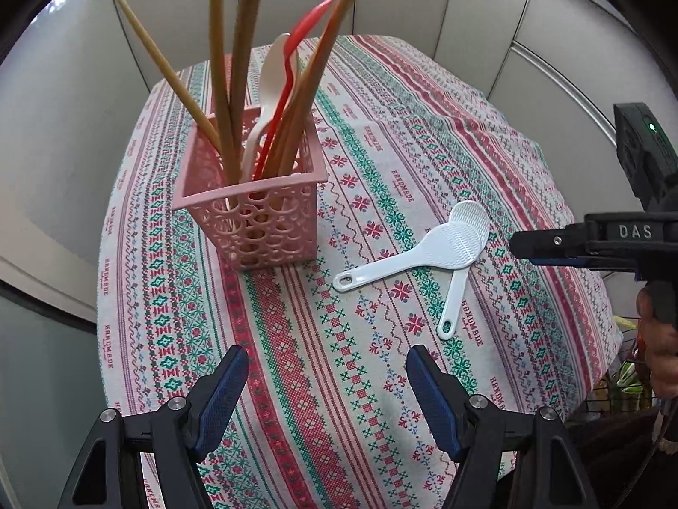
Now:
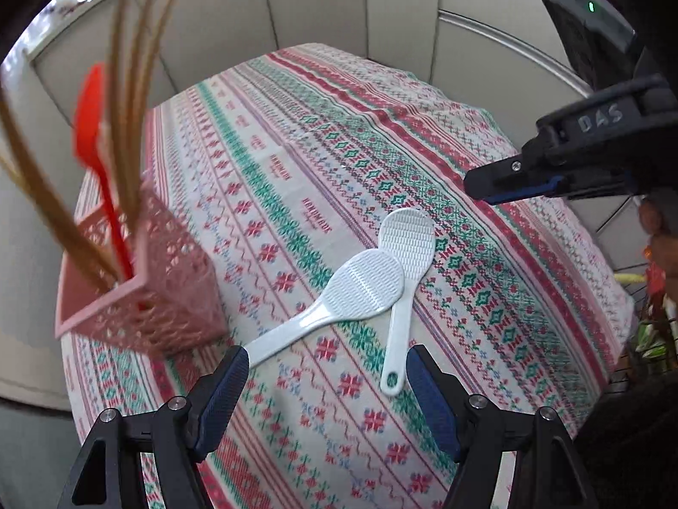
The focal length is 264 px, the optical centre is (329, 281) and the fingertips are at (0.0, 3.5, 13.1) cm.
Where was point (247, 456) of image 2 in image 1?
[311, 376]
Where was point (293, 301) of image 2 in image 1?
[378, 247]
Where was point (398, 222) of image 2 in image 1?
[465, 210]
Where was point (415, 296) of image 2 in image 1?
[470, 268]
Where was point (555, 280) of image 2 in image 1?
[566, 291]
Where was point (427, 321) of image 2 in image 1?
[476, 289]
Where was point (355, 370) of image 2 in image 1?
[420, 313]
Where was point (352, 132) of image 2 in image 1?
[433, 129]
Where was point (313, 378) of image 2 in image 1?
[387, 312]
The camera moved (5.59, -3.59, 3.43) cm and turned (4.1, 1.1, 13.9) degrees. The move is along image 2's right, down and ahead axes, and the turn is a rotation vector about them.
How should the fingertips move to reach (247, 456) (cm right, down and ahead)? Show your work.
Match in image 1: (311, 376)
Lens distortion: too large to triangulate
Estimated depth ≈ 13.2 cm
Right of the camera ≈ -5.2 cm
Down from the camera ≈ 10.9 cm
From the fingertips = (right, down, depth) - fingertips = (-5.2, 10.9, 13.2) - (0.0, 3.5, 13.1) = (-5.2, 7.4, 0.1) cm
If I closed now, would that point be between the fingertips? no
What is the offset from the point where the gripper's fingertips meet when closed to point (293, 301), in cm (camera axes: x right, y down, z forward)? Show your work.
Match in image 1: (378, 247)
Lens distortion: small
With the camera's turn undone = (378, 247) rotated by (-4.1, -1.1, -13.9) degrees = (365, 256)
Shift in x = 365 - 293 = 72 px
Pixels from centre = 365 - 329 = 36 px
Depth = (focal length × move right - pixels from centre × move ahead) / shift = (264 × 5.59 - 36 × 3.43) / 72 = (1475.76 - 123.48) / 72 = 1352.28 / 72 = 18.8 cm
Right of the camera = (x - centre x) × depth / focal length = (293 - 329) × 18.8 / 264 = -2.6 cm
Down from the camera = (y - centre y) × depth / focal length = (301 - 281) × 18.8 / 264 = 1.4 cm
From the fingertips = (right, down, depth) - fingertips = (-2.6, 1.4, 18.8) - (0.0, 3.5, 13.1) = (-2.6, -2.1, 5.7) cm
If I closed now, would that point be between the fingertips? no
